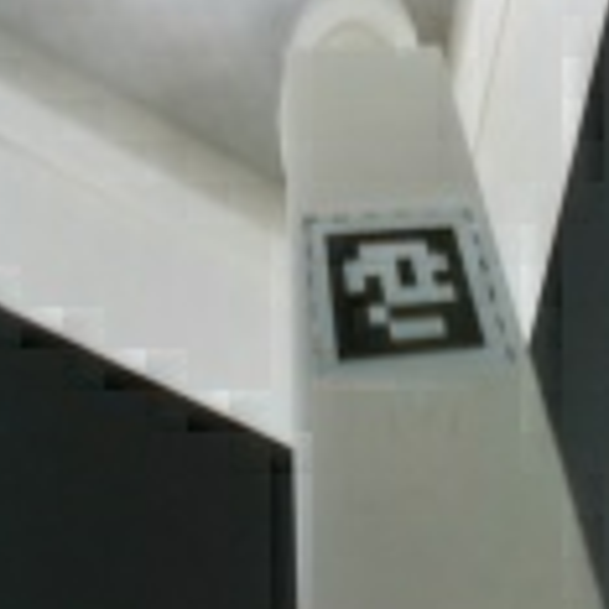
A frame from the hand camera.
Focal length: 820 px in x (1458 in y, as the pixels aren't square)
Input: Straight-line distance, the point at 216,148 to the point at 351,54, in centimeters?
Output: 5.7cm.
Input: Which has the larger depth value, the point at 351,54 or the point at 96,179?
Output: The point at 96,179.
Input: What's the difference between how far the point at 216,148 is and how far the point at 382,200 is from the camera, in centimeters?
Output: 7.7cm.
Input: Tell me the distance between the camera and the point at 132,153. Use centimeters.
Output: 18.1cm.
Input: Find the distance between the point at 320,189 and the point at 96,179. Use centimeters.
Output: 6.8cm.
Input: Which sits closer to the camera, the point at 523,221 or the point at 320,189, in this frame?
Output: The point at 320,189.
